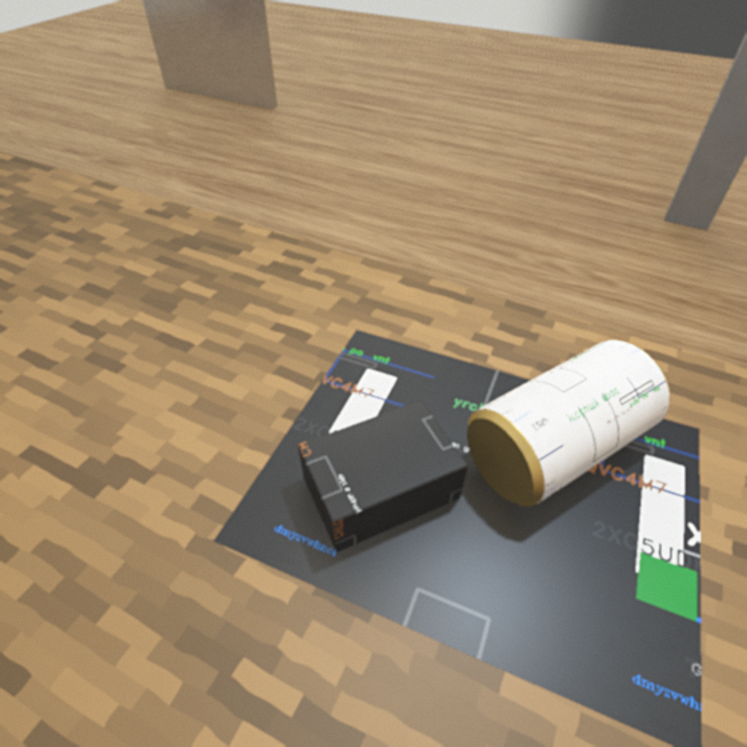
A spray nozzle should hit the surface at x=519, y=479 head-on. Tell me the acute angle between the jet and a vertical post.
Approximately 90 deg
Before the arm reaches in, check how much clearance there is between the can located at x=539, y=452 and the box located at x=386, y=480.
Approximately 1.7 centimeters
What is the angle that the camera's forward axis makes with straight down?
Approximately 44 deg
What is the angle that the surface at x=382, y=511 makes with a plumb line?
Approximately 0 deg
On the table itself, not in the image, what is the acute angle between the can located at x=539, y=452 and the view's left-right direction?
Approximately 33 deg
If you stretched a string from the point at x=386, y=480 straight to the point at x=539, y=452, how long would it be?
Approximately 8.8 centimeters
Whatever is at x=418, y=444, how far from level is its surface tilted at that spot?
Approximately 0 deg
